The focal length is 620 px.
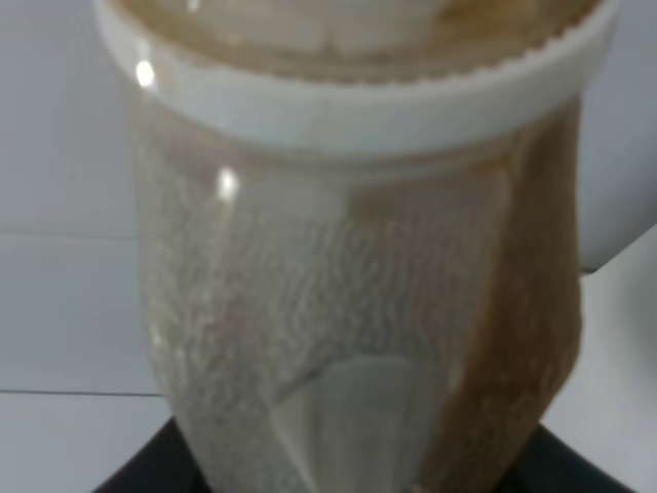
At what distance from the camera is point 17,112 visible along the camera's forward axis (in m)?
0.313

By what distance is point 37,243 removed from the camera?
15.41 inches

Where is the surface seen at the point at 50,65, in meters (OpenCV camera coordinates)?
(-0.130, -0.085, 0.294)

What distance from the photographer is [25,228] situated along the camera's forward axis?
0.380 m

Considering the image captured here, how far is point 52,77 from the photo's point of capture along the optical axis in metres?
0.299

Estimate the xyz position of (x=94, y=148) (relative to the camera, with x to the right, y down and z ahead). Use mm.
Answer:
(-124, -52, 332)

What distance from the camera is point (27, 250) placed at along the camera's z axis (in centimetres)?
39.5

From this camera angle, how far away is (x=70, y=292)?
431mm

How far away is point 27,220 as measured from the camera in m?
0.374

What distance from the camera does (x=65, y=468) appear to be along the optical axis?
19.20 inches

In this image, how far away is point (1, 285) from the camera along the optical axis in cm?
42.3
